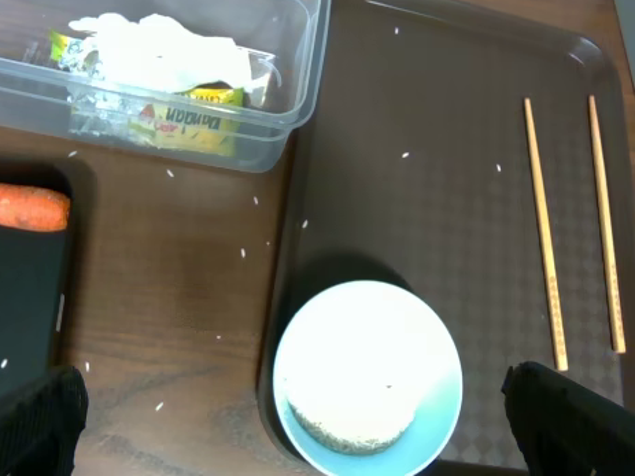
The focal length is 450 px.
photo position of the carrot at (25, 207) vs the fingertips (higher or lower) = higher
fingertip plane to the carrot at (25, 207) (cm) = 18.7
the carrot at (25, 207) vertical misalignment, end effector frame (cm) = 3.9 down
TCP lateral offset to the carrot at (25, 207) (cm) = 17.3 to the left
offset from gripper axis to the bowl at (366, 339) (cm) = 4.8 to the right, then 13.1 down
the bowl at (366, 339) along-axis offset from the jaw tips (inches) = 6.8
